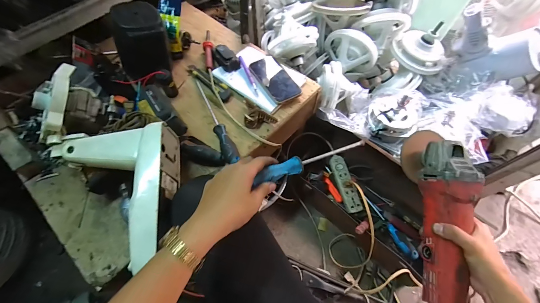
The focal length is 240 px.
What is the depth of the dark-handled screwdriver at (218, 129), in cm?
56.3
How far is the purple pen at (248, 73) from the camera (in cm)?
63.1
